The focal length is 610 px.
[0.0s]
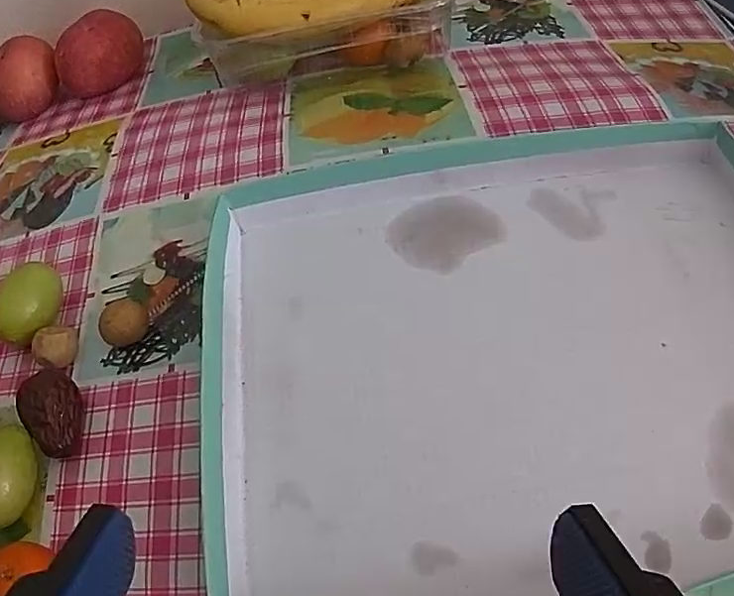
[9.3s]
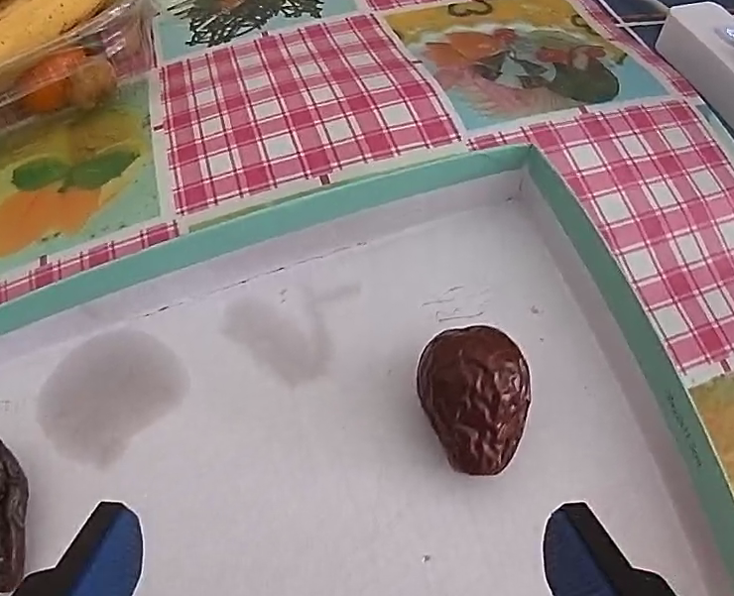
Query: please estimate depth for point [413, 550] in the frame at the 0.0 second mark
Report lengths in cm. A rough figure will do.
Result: 22 centimetres
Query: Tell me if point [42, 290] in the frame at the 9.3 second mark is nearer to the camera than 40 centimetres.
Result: yes
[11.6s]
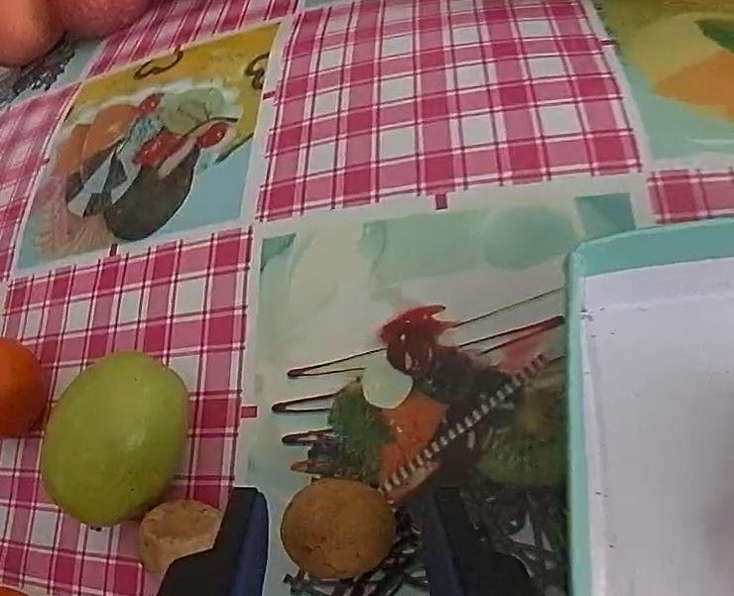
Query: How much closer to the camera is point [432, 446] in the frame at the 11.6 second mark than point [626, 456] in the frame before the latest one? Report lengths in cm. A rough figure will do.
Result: 3 centimetres
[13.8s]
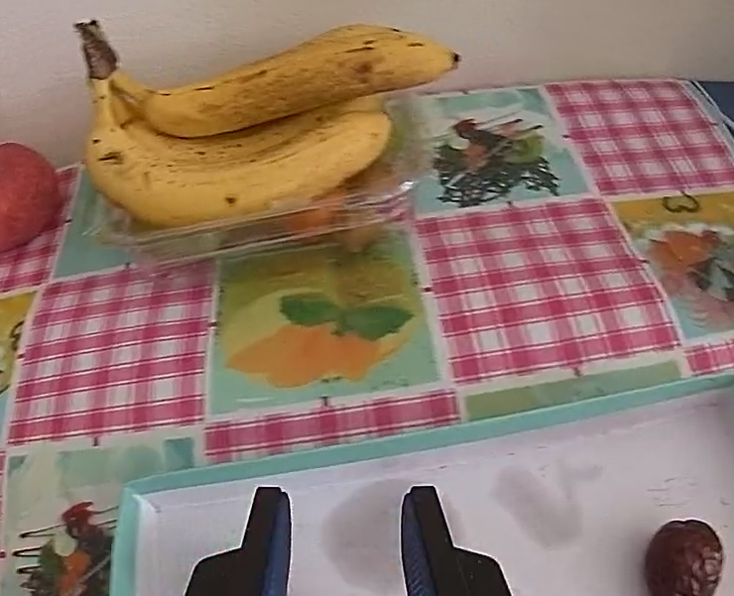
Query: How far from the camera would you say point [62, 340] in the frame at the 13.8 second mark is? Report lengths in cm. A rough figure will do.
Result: 33 centimetres
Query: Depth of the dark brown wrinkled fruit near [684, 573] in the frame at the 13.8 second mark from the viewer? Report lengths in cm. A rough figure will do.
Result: 20 centimetres
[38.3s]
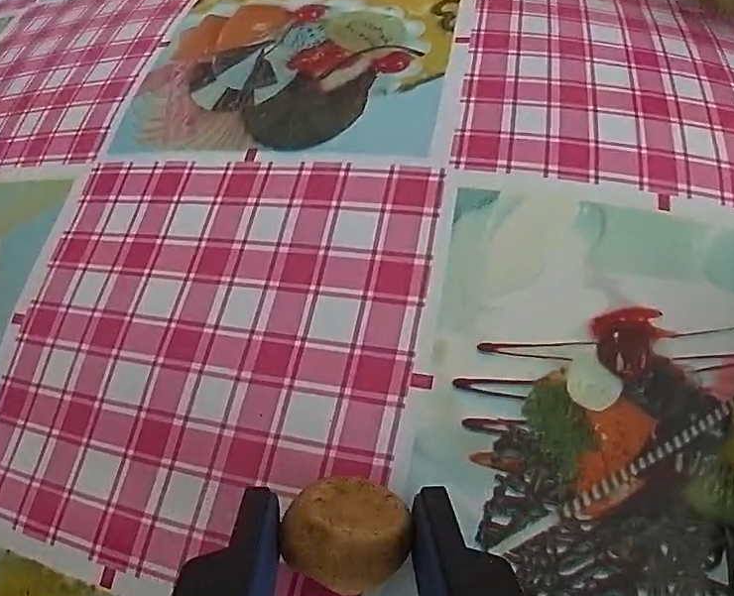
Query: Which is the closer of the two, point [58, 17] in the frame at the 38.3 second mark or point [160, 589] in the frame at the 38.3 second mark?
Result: point [160, 589] in the frame at the 38.3 second mark
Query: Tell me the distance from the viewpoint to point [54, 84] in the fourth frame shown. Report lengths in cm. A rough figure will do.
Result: 40 centimetres
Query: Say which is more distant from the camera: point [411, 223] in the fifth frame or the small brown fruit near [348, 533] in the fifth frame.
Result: point [411, 223] in the fifth frame
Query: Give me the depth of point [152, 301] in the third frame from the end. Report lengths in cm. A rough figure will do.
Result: 20 centimetres
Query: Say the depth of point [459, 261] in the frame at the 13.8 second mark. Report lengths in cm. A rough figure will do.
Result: 34 centimetres
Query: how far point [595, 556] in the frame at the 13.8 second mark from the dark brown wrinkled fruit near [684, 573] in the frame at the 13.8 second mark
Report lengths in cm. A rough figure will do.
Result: 4 centimetres
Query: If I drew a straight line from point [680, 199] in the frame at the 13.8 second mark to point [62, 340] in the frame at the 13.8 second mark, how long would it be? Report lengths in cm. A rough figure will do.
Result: 40 centimetres
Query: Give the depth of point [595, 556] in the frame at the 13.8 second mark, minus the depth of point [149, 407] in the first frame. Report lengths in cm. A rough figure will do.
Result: -5 centimetres
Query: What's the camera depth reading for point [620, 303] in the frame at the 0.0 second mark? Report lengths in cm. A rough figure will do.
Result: 27 centimetres
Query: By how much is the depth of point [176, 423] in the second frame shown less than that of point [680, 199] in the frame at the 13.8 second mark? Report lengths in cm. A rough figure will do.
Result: 16 centimetres
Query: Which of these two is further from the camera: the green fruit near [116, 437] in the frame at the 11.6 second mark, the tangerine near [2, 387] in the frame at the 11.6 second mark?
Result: the tangerine
